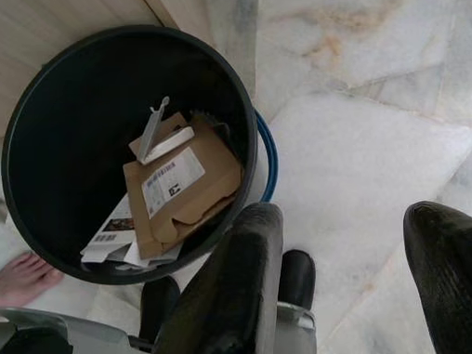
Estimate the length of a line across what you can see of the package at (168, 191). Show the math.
Real size ≈ 15.5 cm
Edge pixels: (133, 216), (230, 151)
Size in the image = √((230 − 133)² + (216 − 151)²) = 117 px
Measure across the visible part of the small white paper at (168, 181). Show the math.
Real size ≈ 9.1 cm
Edge pixels: (145, 201), (197, 158)
Size in the image = √((197 − 145)² + (201 − 158)²) = 67 px
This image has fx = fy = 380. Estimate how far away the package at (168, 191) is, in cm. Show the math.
Distance from the camera = focal length × real size / size in the image = 380 × 15.5 / 117 = 50.3 cm
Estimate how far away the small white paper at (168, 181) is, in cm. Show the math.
Distance from the camera = focal length × real size / size in the image = 380 × 9.1 / 67 = 51.6 cm
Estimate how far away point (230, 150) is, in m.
0.47
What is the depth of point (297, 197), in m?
0.66
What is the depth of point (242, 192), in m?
0.41
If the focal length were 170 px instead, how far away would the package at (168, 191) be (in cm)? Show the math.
Distance from the camera = focal length × real size / size in the image = 170 × 15.5 / 117 = 22.5 cm
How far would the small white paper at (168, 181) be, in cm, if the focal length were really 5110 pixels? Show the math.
Distance from the camera = focal length × real size / size in the image = 5110 × 9.1 / 67 = 694.0 cm
